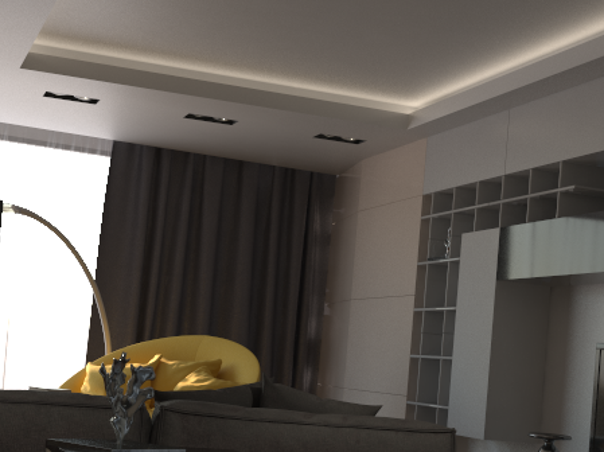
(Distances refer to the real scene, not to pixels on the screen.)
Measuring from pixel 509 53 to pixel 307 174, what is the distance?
371cm

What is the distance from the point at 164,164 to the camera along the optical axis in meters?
9.72

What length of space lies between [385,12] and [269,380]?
2.57 meters

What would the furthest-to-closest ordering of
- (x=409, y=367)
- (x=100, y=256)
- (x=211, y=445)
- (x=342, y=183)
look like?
(x=342, y=183) → (x=100, y=256) → (x=409, y=367) → (x=211, y=445)

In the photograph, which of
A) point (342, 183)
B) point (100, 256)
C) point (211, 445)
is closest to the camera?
point (211, 445)

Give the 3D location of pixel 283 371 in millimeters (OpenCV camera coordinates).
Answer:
(-162, 1254, 10093)

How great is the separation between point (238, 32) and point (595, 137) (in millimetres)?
2058

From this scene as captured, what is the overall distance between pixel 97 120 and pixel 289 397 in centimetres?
486

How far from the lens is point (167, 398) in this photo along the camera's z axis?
4.19 m

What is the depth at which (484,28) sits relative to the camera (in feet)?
20.7

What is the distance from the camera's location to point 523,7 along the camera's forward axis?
5905 mm

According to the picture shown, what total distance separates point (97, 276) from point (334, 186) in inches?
88.8

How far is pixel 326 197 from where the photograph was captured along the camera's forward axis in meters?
10.4

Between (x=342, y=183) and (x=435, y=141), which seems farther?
(x=342, y=183)

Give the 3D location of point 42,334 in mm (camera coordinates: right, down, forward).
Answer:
(-2114, 883, 9589)

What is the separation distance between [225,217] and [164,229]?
55 cm

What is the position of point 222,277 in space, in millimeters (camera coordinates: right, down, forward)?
(-671, 441, 10007)

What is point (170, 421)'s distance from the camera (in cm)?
389

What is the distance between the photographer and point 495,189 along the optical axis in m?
7.53

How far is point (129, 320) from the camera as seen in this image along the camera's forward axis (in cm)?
948

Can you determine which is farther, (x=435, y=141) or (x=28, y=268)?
(x=28, y=268)

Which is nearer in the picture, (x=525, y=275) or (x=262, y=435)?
(x=262, y=435)

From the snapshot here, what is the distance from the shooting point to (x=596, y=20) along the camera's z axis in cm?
602
